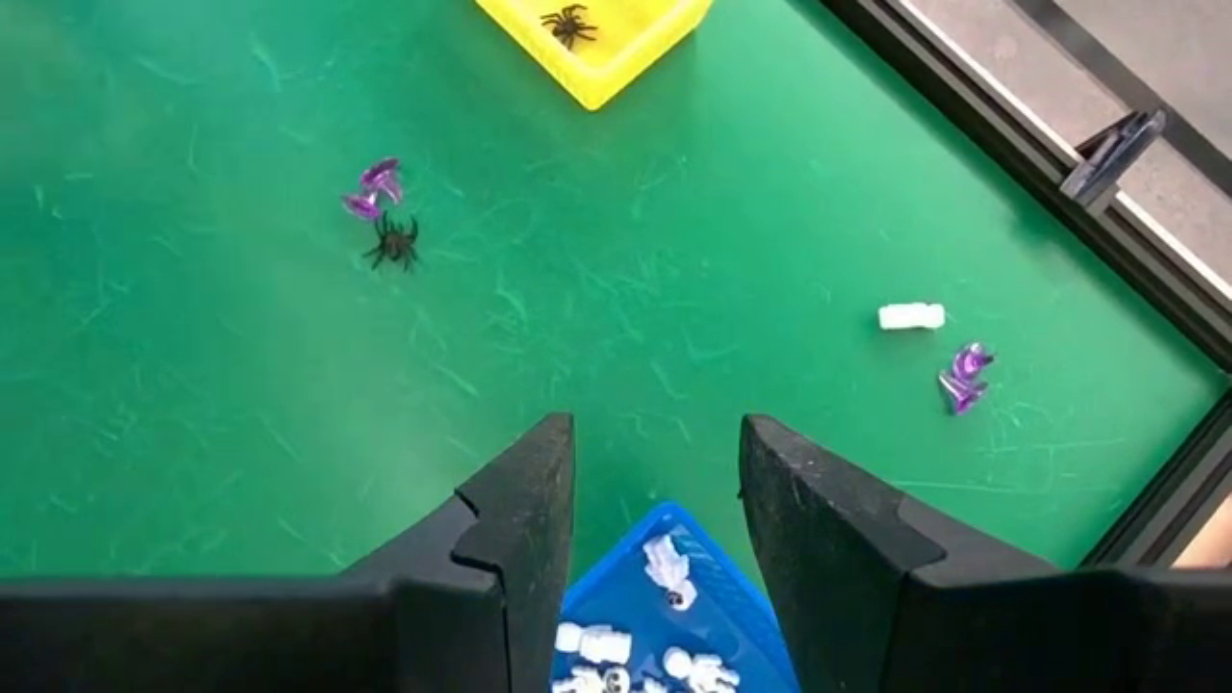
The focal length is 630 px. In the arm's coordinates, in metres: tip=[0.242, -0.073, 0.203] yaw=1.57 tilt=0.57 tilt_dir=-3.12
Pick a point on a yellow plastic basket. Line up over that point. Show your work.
Yellow plastic basket: pixel (588, 74)
Going straight down, the gripper lands at: (639, 469)
Gap right in the picture ≈ -0.026 m
Gap up in the picture ≈ 0.189 m
Picture right, in the arm's axes = (cos(yaw), sin(yaw)) = (cos(1.57), sin(1.57)) = (0.001, 1.000)
Picture up, in the arm's axes = (-sin(yaw), cos(yaw)) = (-1.000, 0.001)
Move = gap right × picture right + gap up × picture up = -0.026 × (0.001, 1.000) + 0.189 × (-1.000, 0.001) = (-0.189, -0.026) m
Target = tip + move = (0.242, -0.073) + (-0.189, -0.026) = (0.053, -0.099) m
Distance to move = √((-0.189)² + (-0.026)²) = 0.191 m
Lined up already (within 0.02 m)? 0.191 ≥ 0.02, so no
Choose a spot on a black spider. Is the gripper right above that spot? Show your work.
Black spider: pixel (395, 241)
Going straight down, the gripper lands at: (639, 469)
Gap right in the picture ≈ -0.129 m
Gap up in the picture ≈ 0.118 m
Picture right, in the arm's axes = (cos(yaw), sin(yaw)) = (cos(1.57), sin(1.57)) = (0.001, 1.000)
Picture up, in the arm's axes = (-sin(yaw), cos(yaw)) = (-1.000, 0.001)
Move = gap right × picture right + gap up × picture up = -0.129 × (0.001, 1.000) + 0.118 × (-1.000, 0.001) = (-0.118, -0.129) m
Target = tip + move = (0.242, -0.073) + (-0.118, -0.129) = (0.124, -0.202) m
Distance to move = √((-0.118)² + (-0.129)²) = 0.175 m
Lined up (within 0.02 m)? 0.175 ≥ 0.02, so no
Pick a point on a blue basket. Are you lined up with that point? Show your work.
Blue basket: pixel (724, 626)
Going straight down, the gripper lands at: (639, 469)
Gap right in the picture ≈ 0.040 m
Gap up in the picture ≈ -0.074 m
Picture right, in the arm's axes = (cos(yaw), sin(yaw)) = (cos(1.57), sin(1.57)) = (0.001, 1.000)
Picture up, in the arm's axes = (-sin(yaw), cos(yaw)) = (-1.000, 0.001)
Move = gap right × picture right + gap up × picture up = 0.040 × (0.001, 1.000) + (-0.074) × (-1.000, 0.001) = (0.074, 0.040) m
Target = tip + move = (0.242, -0.073) + (0.074, 0.040) = (0.316, -0.033) m
Distance to move = √(0.074² + 0.040²) = 0.084 m
Lined up (within 0.02 m)? 0.084 ≥ 0.02, so no
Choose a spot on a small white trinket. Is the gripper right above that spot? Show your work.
Small white trinket: pixel (905, 316)
Going straight down, the gripper lands at: (639, 469)
Gap right in the picture ≈ 0.139 m
Gap up in the picture ≈ 0.078 m
Picture right, in the arm's axes = (cos(yaw), sin(yaw)) = (cos(1.57), sin(1.57)) = (0.001, 1.000)
Picture up, in the arm's axes = (-sin(yaw), cos(yaw)) = (-1.000, 0.001)
Move = gap right × picture right + gap up × picture up = 0.139 × (0.001, 1.000) + 0.078 × (-1.000, 0.001) = (-0.078, 0.139) m
Target = tip + move = (0.242, -0.073) + (-0.078, 0.139) = (0.164, 0.066) m
Distance to move = √((-0.078)² + 0.139²) = 0.159 m
Lined up (within 0.02 m)? 0.159 ≥ 0.02, so no
